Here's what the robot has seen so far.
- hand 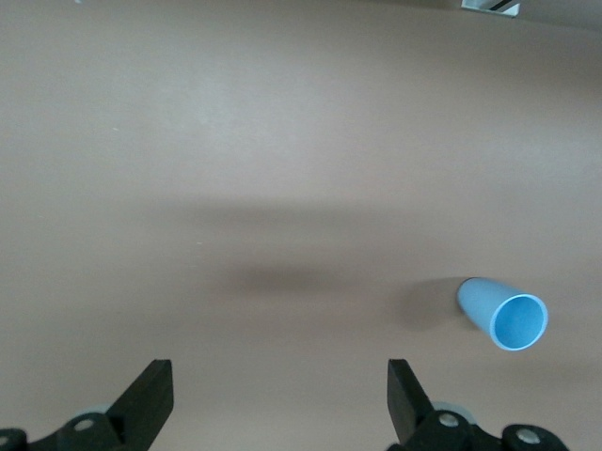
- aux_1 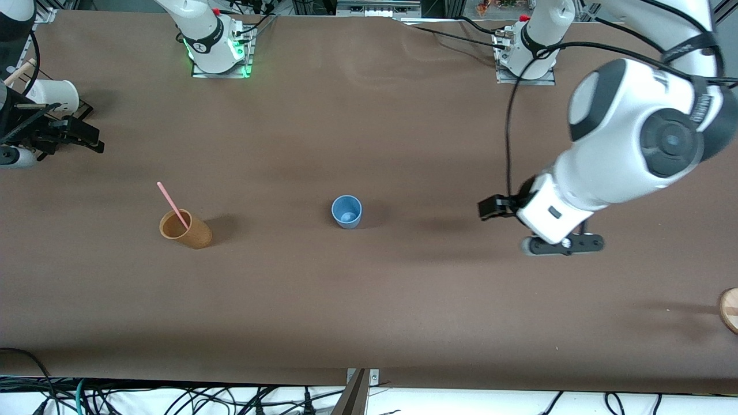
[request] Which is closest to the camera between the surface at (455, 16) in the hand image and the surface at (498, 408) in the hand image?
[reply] the surface at (455, 16) in the hand image
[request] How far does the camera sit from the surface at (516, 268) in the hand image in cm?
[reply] about 55.5 cm
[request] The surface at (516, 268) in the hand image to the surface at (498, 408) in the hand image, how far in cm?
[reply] about 23.8 cm
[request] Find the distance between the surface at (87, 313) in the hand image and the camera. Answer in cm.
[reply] about 49.1 cm
